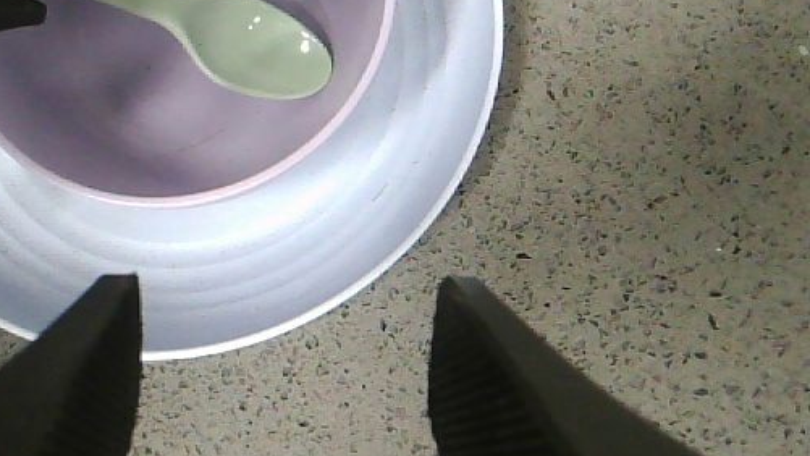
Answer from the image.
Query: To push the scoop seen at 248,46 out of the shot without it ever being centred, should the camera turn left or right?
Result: right
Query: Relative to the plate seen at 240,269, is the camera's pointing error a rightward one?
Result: yes
